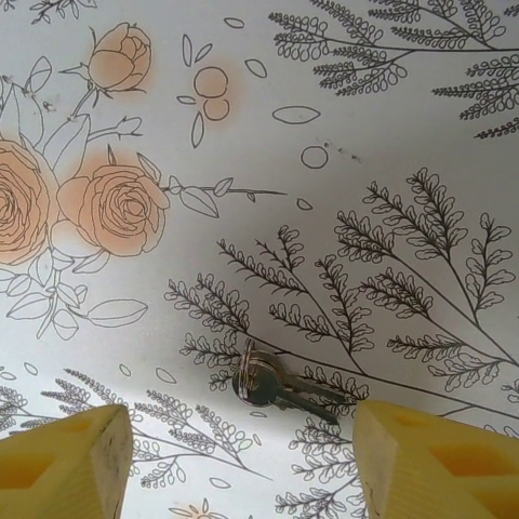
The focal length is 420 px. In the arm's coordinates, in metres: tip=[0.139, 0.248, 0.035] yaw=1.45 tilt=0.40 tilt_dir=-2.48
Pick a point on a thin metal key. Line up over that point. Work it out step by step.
Thin metal key: pixel (269, 389)
Where the gripper would land: (263, 381)
Gap right in the picture: about 0.001 m
Gap up in the picture: about -0.003 m
Picture right, in the arm's axes = (cos(yaw), sin(yaw)) = (cos(1.45), sin(1.45)) = (0.121, 0.993)
Picture up, in the arm's axes = (-sin(yaw), cos(yaw)) = (-0.993, 0.121)
Move = gap right * picture right + gap up * picture up = 0.001 * (0.121, 0.993) + (-0.003) * (-0.993, 0.121) = (0.003, 0.001) m
Target = tip + move = (0.139, 0.248) + (0.003, 0.001) = (0.142, 0.249) m
Distance to move = sqrt(0.003^2 + 0.001^2) = 0.003 m
Lined up already (within 0.02 m)? 0.003 < 0.02, so yes
